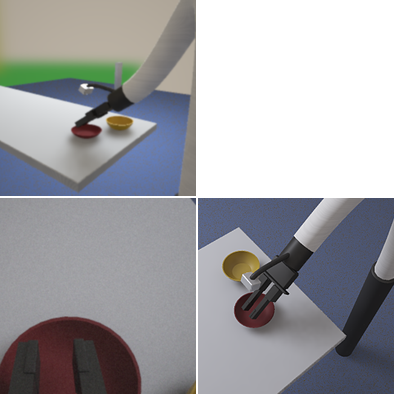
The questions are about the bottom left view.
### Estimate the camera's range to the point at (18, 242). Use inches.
8.0 inches.

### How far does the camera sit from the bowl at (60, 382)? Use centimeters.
13.9 centimeters.

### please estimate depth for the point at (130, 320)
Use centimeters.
18.0 centimeters.

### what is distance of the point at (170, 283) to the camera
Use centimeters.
21.2 centimeters.

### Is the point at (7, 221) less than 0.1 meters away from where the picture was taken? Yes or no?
No.

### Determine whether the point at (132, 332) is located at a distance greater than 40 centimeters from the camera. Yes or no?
No.

